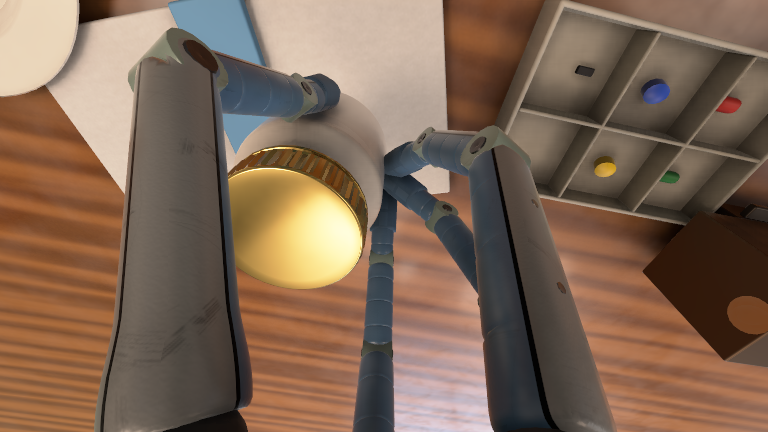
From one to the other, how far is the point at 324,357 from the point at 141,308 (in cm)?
50.0

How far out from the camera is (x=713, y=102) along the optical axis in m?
0.234

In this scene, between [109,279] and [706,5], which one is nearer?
[706,5]

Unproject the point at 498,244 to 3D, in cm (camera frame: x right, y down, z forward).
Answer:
(2.1, 0.5, 5.8)

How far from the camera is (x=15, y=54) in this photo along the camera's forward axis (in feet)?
0.765

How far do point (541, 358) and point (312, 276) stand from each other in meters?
0.102

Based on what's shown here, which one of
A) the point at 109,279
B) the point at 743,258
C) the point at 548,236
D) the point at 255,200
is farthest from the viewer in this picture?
the point at 109,279

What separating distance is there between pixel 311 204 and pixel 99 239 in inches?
15.51

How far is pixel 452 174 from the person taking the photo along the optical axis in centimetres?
30.0

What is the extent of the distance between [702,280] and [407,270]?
27.0 centimetres

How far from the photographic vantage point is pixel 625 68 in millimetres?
228

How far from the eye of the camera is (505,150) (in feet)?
0.252

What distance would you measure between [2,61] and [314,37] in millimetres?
240

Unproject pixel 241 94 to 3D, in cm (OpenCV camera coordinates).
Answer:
(-3.6, -3.0, 7.8)

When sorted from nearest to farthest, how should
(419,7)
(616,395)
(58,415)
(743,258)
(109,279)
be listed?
(419,7) → (743,258) → (109,279) → (616,395) → (58,415)

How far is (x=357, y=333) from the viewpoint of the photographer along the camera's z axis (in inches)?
17.71

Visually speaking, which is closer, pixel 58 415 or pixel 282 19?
pixel 282 19

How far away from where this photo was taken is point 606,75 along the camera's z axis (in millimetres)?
243

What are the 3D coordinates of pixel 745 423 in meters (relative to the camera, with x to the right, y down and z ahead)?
(0.679, 0.390, 0.582)

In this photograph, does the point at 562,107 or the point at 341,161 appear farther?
the point at 562,107

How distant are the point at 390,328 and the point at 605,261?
33.0 centimetres

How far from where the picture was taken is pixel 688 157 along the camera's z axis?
0.920 feet

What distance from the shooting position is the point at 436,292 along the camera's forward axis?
0.396 m
